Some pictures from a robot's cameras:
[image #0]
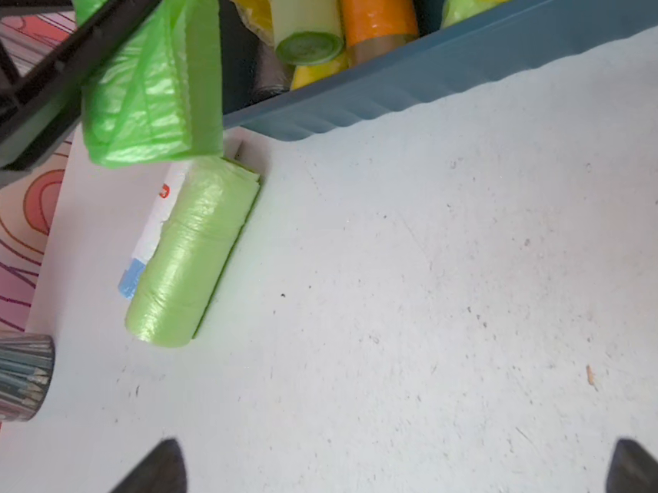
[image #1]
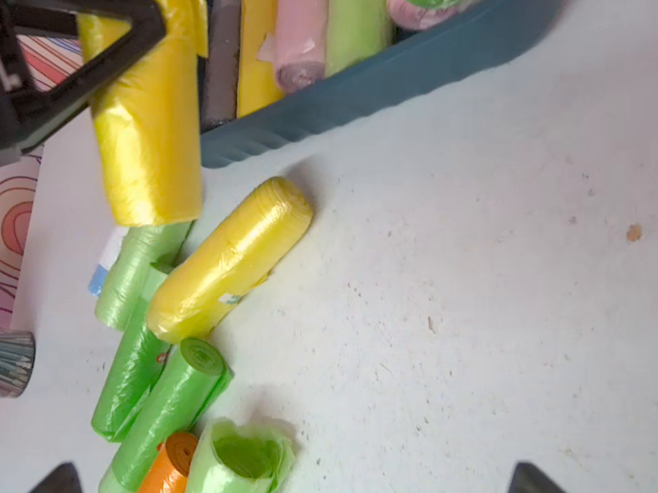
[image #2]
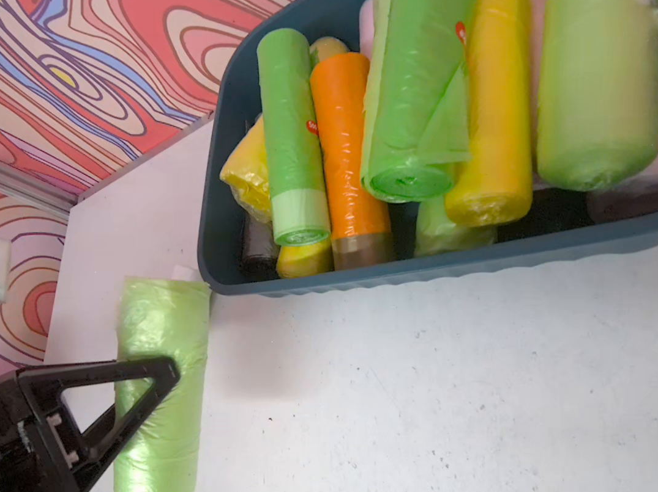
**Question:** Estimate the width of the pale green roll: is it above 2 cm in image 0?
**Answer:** yes

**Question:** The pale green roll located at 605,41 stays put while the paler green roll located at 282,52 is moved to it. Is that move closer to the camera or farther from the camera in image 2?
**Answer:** closer

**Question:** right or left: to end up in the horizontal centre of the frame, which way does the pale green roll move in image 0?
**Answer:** right

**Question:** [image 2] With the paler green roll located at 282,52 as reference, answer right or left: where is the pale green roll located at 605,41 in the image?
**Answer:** right

